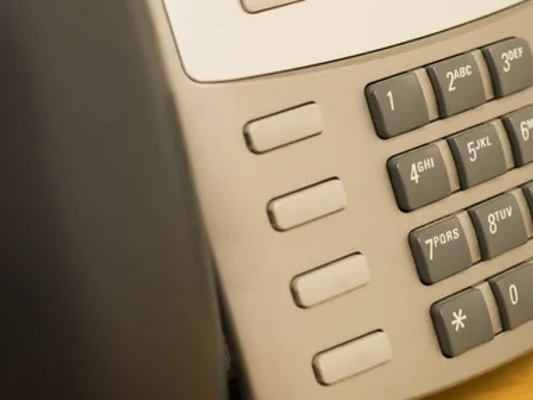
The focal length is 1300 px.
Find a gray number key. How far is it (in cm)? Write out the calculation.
Position in the image: (439, 249)
Opposite edges: (423, 281), (458, 218)
Size in pixels = √((458 − 423)² + (281 − 218)²) = 72 px
True size ≈ 1.6 cm
Depth = focal length × true size ÷ size in pixels = 1300 × 1.6 ÷ 72 = 28.9 cm
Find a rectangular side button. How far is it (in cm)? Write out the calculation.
Position in the image: (283, 127)
Opposite edges: (245, 141), (321, 115)
Size in pixels = √((321 − 245)² + (141 − 115)²) = 80 px
True size ≈ 1.7 cm
Depth = focal length × true size ÷ size in pixels = 1300 × 1.7 ÷ 80 = 27.6 cm
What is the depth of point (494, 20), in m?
0.308
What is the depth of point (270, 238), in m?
0.275
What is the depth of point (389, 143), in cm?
28.9
